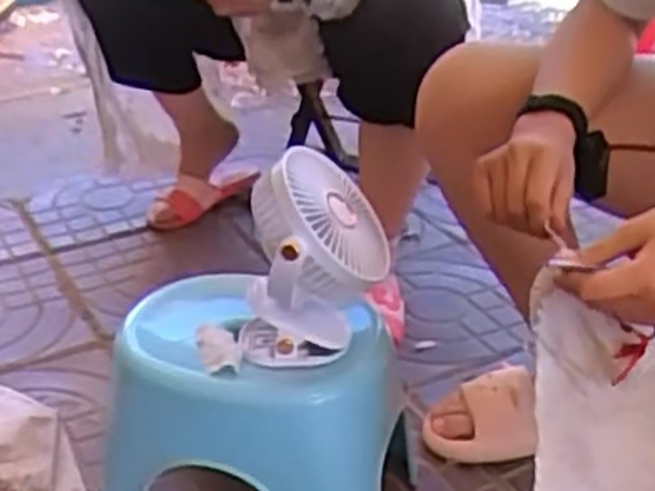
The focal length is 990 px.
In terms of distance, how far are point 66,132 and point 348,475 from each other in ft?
4.97

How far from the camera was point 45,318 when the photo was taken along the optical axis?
61.35 inches

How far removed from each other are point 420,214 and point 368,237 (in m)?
0.88

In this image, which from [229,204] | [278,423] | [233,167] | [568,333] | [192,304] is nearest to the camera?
[568,333]

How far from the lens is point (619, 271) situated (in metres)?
0.70

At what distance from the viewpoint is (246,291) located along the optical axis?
1041mm

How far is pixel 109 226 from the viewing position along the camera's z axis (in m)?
1.79

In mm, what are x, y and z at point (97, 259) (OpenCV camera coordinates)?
(-395, 24, 1689)

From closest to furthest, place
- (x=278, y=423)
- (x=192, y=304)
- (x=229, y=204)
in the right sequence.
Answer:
(x=278, y=423) < (x=192, y=304) < (x=229, y=204)

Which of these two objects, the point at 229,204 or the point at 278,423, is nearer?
the point at 278,423

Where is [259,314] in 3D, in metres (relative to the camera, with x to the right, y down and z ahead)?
(-0.069, 0.070, 0.997)

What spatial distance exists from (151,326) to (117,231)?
2.733 ft

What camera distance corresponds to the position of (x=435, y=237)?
70.15 inches

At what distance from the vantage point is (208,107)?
1.81 meters

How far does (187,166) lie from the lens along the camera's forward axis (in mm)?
1927

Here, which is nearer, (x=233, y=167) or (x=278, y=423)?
(x=278, y=423)

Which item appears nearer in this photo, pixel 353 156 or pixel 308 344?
pixel 308 344

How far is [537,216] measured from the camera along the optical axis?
0.79 meters

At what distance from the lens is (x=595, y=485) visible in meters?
0.79

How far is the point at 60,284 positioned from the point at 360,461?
2.711 feet

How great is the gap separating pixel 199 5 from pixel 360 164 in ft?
2.06

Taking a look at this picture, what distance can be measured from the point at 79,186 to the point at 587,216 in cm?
128.7

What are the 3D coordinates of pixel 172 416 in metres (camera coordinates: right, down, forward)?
(-0.154, 0.171, 0.979)
